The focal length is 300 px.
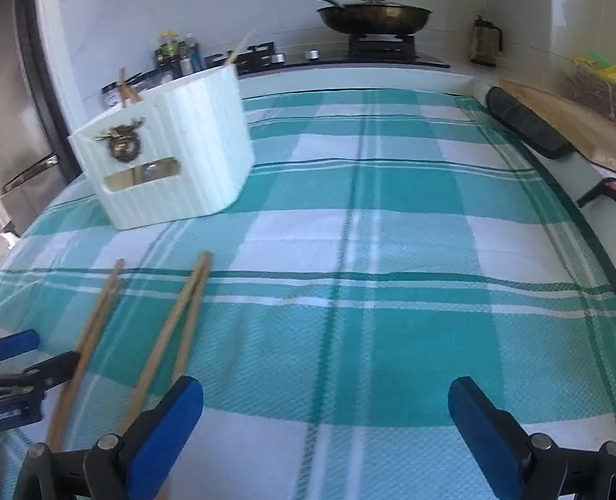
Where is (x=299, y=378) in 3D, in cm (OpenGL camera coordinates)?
(-0.5, -6.6, -14.4)

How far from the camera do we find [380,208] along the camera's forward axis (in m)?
0.243

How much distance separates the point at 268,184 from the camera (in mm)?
297

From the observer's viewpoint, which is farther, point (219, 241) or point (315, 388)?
point (219, 241)

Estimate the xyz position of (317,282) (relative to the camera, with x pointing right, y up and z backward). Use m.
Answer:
(0.006, -0.021, -0.192)

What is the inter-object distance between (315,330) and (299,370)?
0.087ft

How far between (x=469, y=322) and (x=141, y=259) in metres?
0.260

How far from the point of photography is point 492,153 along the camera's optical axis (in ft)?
1.008

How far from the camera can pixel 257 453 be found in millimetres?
116

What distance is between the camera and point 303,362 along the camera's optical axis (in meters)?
0.151

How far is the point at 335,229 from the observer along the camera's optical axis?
22.9cm

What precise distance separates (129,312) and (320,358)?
0.149 m

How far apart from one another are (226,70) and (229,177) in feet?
0.358

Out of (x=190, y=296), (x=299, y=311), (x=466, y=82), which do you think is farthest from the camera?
(x=466, y=82)

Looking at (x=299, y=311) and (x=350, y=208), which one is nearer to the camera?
(x=299, y=311)

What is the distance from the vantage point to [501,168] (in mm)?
277

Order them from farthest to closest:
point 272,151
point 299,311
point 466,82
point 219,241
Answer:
point 466,82 > point 272,151 > point 219,241 > point 299,311

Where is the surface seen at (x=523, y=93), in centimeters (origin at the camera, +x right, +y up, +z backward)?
(30.6, 24.6, -31.2)

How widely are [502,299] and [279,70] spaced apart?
26.38 inches

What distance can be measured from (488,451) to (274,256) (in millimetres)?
181

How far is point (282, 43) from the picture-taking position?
976 mm

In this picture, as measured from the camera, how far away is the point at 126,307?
199 millimetres

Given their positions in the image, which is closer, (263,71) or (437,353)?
(437,353)
